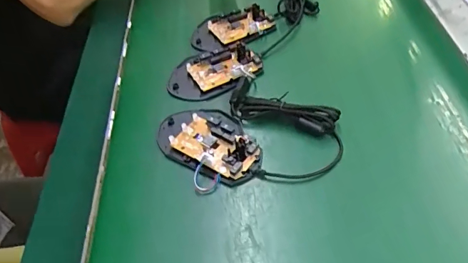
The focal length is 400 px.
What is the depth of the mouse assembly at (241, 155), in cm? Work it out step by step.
Edge pixels: (157, 142), (340, 115)
Actual size ≈ 17.8 cm
Size in pixels = sqrt((340 - 157)^2 + (142 - 115)^2) = 185 px
Distance = focal length * actual size / size in pixels = 400 * 17.8 / 185 = 38.5 cm
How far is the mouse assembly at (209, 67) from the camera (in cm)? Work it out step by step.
Edge pixels: (166, 90), (261, 58)
Actual size ≈ 11.4 cm
Size in pixels = sqrt((261 - 166)^2 + (90 - 58)^2) = 100 px
Distance = focal length * actual size / size in pixels = 400 * 11.4 / 100 = 45.6 cm
